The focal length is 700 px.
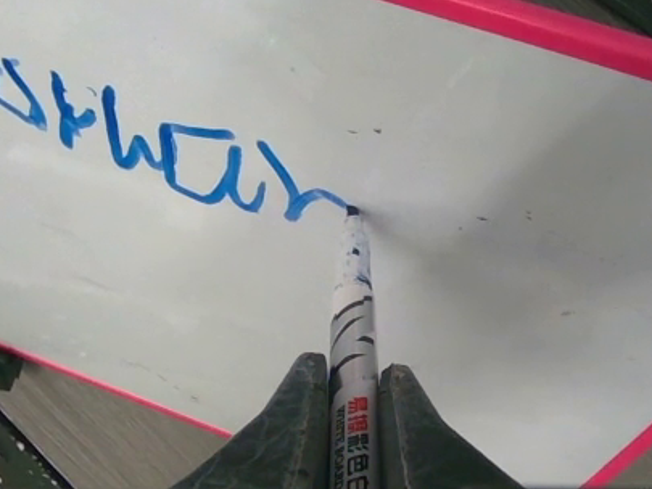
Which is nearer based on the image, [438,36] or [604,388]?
[438,36]

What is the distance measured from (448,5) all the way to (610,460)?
18.0 cm

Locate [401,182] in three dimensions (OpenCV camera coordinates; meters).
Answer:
(0.020, -0.016, 0.186)

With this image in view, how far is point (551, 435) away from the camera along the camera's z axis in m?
0.25

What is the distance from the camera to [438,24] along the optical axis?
0.484 ft

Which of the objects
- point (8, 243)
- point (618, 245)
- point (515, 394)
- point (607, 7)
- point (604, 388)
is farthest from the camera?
point (607, 7)

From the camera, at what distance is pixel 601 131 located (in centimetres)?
14.8

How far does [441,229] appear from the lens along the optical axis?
0.19 metres

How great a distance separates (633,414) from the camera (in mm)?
221

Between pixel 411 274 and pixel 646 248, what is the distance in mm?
70

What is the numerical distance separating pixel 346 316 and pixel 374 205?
0.05m

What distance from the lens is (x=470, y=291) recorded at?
20.7cm

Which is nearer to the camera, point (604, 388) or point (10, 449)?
point (604, 388)

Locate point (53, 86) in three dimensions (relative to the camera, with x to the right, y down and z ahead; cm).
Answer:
(-8.0, -4.7, 21.5)

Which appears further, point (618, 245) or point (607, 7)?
point (607, 7)

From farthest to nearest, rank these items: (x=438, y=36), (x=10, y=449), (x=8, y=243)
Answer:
(x=10, y=449)
(x=8, y=243)
(x=438, y=36)

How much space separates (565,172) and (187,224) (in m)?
0.13

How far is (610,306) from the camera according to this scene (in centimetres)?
18.7

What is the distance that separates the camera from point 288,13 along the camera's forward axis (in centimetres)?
16.2

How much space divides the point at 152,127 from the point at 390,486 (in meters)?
0.15

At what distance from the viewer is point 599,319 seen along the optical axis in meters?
0.19

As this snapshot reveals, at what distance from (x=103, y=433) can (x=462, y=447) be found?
0.38 m

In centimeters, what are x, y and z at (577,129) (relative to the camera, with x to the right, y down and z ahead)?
(5.5, -2.5, 15.1)
